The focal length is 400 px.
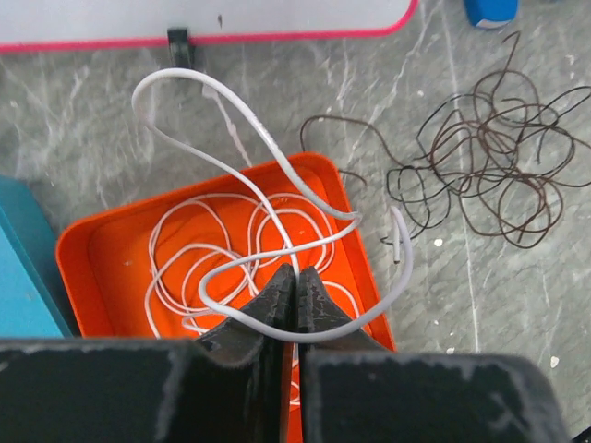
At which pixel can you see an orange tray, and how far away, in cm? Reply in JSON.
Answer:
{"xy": [74, 268], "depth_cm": 25.9}

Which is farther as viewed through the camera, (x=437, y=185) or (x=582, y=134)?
(x=582, y=134)

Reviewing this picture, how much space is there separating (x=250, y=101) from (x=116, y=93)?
10.0cm

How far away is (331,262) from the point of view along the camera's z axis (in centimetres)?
32.0

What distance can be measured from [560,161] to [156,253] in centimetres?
36.8

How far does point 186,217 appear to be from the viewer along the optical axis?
1.000 ft

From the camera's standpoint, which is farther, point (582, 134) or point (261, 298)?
point (582, 134)

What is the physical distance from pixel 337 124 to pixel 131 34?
0.163 metres

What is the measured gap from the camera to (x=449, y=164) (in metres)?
0.344

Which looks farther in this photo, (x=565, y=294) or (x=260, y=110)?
(x=565, y=294)

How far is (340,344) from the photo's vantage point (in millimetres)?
75

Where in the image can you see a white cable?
[230,121]

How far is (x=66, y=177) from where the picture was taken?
297 millimetres

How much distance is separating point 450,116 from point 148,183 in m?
0.259

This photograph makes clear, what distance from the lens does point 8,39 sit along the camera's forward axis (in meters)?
0.264

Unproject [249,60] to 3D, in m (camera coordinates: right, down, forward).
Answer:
(-0.036, -0.129, 0.321)

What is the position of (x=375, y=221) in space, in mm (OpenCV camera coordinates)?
(67, 0, 331)

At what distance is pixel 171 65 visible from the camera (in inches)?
12.26

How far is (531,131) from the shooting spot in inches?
14.10
